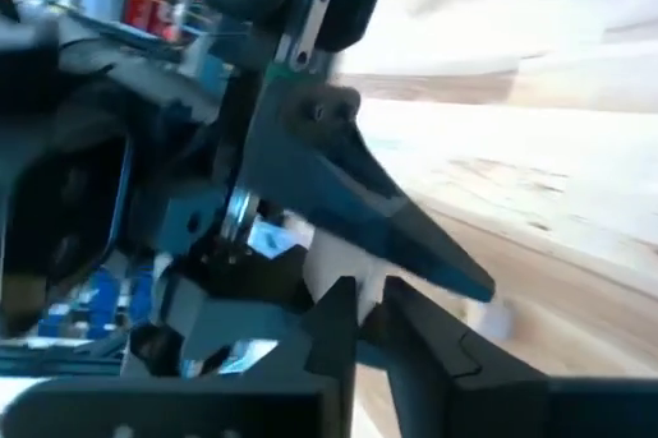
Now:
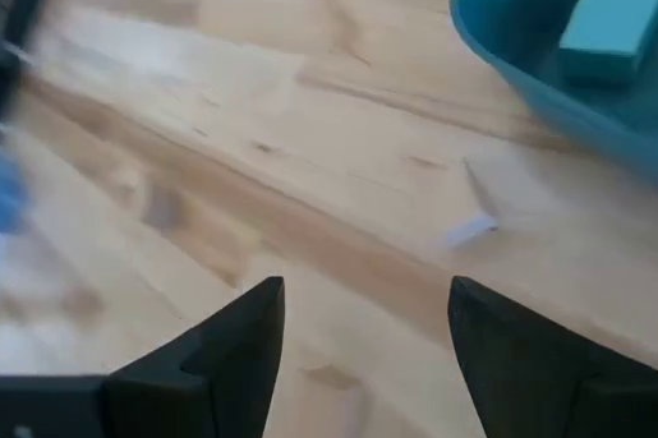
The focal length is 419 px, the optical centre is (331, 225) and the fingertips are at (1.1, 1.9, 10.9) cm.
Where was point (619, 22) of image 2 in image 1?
out of view
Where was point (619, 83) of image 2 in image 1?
out of view
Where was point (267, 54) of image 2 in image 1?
[651, 119]
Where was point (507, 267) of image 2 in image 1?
out of view
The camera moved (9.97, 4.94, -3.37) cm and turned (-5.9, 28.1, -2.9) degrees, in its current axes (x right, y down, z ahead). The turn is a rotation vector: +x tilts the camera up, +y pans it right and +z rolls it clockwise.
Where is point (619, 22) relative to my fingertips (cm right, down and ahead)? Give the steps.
Same point in image 1: out of view, so can't triangulate
Depth ≈ 16.7 cm
Right of the camera ≈ 11.6 cm
Down from the camera ≈ -8.2 cm
From the fingertips = (right, down, depth) − fingertips = (11.6, -8.2, 16.7) − (1.1, 1.9, 10.9) = (10.5, -10.1, 5.8) cm
Between the fingers? no
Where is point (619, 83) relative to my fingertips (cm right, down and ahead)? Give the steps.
Same point in image 1: out of view, so can't triangulate
Depth ≈ 18.5 cm
Right of the camera ≈ 12.9 cm
Down from the camera ≈ -6.4 cm
From the fingertips = (right, down, depth) − fingertips = (12.9, -6.4, 18.5) − (1.1, 1.9, 10.9) = (11.8, -8.3, 7.6) cm
Between the fingers? no
